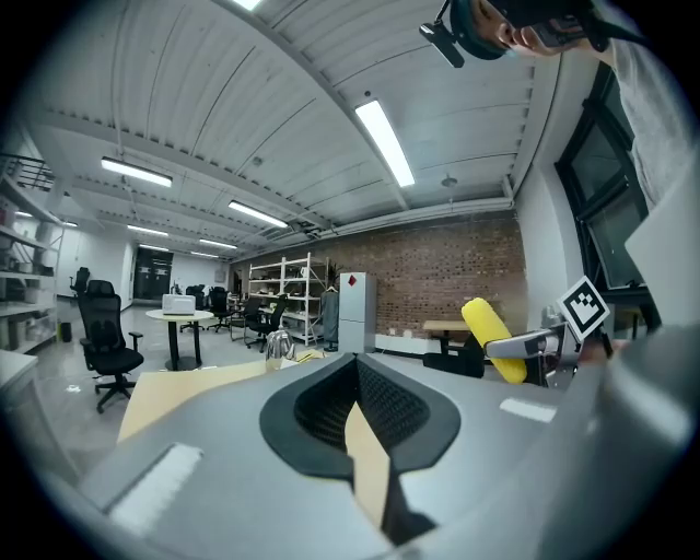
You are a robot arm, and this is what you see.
Tell me the distance from the viewpoint to the spot at pixel (302,286). A rough figure will do. Answer in a sentence.
The spot at pixel (302,286) sits about 4.1 m away.
Judging from the image, how far is the corn cob seen at (488,337) from the spot at pixel (361,292)? A rough figure will do. Tell me briefly.
Estimated: 2.5 m.
is the corn cob seen at (488,337) nearer to camera compared to the spot at pixel (496,223)
Yes.
Judging from the image, how far is the spot at pixel (487,152) from the spot at pixel (496,223)? A rough figure will do. Answer in a sentence.
It's about 1.2 m.
hey which is further back, the spot at pixel (282,251) or the spot at pixel (361,292)
Answer in a sentence.
The spot at pixel (282,251) is the farther one.
What's the z-distance of the spot at pixel (428,165) from the camera? A rough figure will do. Tell me briefly.
1.9 m or so.
